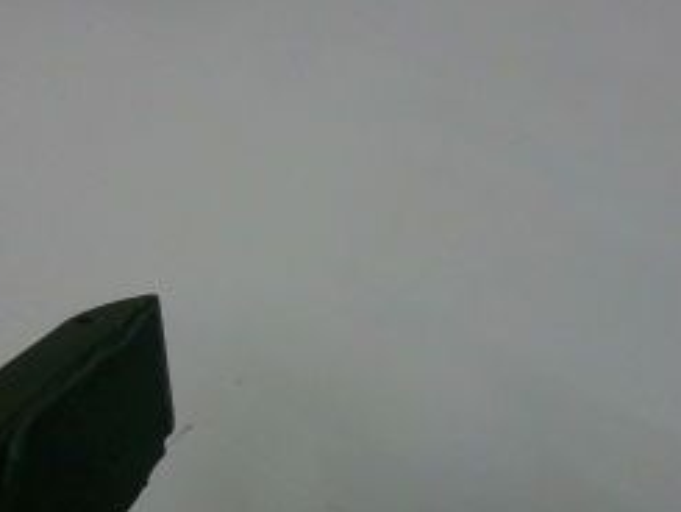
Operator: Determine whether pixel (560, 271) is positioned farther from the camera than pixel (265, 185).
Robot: no
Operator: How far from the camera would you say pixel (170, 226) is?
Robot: 208 millimeters
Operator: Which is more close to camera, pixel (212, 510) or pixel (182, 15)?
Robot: pixel (212, 510)
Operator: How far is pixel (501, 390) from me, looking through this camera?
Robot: 162 millimeters
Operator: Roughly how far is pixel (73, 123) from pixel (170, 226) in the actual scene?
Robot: 75 millimeters
